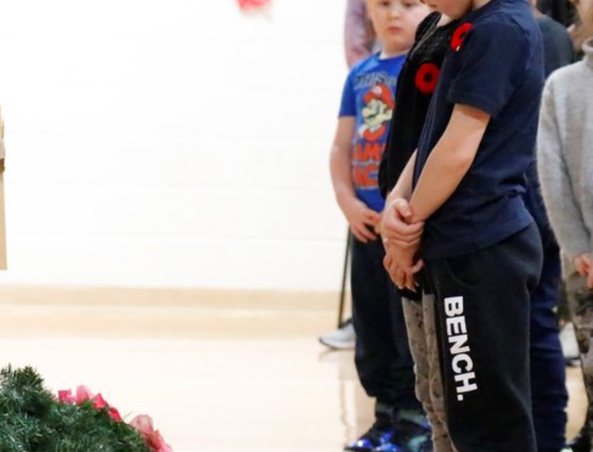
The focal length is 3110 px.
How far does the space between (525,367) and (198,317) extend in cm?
993

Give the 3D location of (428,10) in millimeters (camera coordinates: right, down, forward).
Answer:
(306, -501, 7234)

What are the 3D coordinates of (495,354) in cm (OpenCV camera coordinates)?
(29, 19, 461)

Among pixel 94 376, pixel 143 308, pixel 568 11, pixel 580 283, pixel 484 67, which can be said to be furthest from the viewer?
pixel 143 308

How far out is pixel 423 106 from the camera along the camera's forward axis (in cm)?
504

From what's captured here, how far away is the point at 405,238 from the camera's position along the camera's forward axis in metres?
4.73

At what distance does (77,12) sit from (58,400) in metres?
10.4

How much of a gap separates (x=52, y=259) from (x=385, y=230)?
10.5m

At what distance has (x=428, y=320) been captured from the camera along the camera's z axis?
482cm

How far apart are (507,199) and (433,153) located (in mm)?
143

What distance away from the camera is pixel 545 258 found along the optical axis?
7.57 m

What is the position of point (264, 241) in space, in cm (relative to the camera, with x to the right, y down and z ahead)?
(-16, 8, 1543)

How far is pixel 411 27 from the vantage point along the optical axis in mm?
7038

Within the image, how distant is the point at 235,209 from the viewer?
50.6 ft

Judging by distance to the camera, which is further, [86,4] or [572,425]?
[86,4]

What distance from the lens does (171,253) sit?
1538cm

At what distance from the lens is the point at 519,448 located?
4.65 meters

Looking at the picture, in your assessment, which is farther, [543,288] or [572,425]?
[572,425]

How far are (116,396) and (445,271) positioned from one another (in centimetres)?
477

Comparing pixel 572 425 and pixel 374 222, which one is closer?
pixel 374 222

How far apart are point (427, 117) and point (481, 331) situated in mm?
422

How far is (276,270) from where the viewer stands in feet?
50.6

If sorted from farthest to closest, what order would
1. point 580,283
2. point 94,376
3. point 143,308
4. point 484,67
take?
point 143,308, point 94,376, point 580,283, point 484,67
